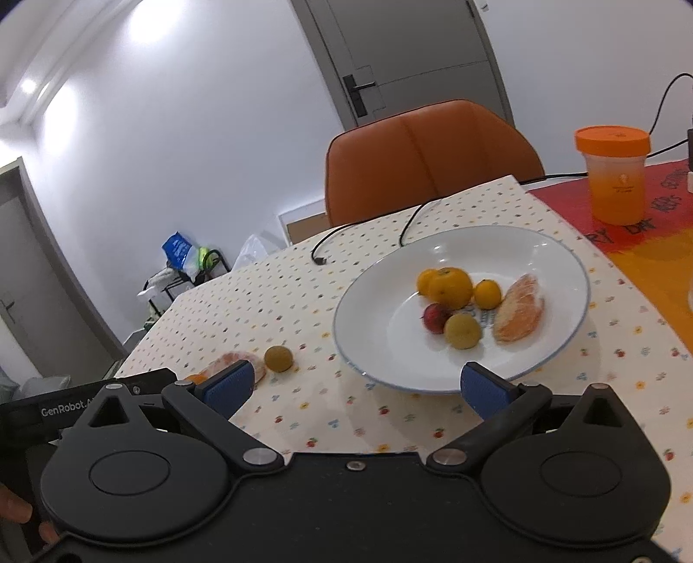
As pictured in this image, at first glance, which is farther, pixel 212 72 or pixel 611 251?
pixel 212 72

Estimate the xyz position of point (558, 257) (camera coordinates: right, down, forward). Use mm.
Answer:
(166, -24, 228)

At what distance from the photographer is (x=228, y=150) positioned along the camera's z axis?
62.09 inches

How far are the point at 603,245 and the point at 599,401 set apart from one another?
0.287 meters

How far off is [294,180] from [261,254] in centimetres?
43.4

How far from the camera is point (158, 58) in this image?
1260 millimetres

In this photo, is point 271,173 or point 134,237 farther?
point 134,237

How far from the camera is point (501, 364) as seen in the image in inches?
7.90

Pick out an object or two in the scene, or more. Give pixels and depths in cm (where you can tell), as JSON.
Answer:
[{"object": "green-brown fruit", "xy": [278, 358], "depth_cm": 28.3}, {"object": "orange-lidded jar", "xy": [613, 173], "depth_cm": 25.0}, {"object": "plate", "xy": [372, 354], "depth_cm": 23.8}, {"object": "red-orange mat", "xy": [640, 242]}]

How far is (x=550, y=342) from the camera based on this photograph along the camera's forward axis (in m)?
0.177

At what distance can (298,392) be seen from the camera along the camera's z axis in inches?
10.09

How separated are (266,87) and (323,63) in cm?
32.1

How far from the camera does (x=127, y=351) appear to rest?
2.240m

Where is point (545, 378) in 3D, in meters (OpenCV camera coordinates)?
(0.125, 0.060, 0.182)

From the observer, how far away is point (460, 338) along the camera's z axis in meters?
0.220

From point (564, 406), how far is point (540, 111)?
4.821 ft

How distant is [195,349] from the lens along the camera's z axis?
0.387m
